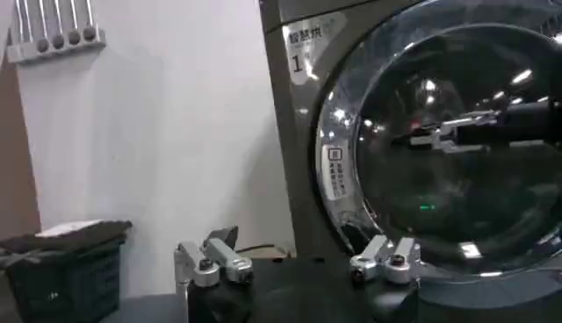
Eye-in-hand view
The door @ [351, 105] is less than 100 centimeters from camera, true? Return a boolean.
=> True
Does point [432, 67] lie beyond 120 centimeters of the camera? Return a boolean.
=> False
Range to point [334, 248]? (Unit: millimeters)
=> 562 millimeters
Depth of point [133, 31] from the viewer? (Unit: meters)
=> 1.480 meters
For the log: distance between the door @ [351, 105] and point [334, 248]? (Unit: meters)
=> 0.274 meters
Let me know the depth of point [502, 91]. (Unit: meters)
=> 0.487 meters
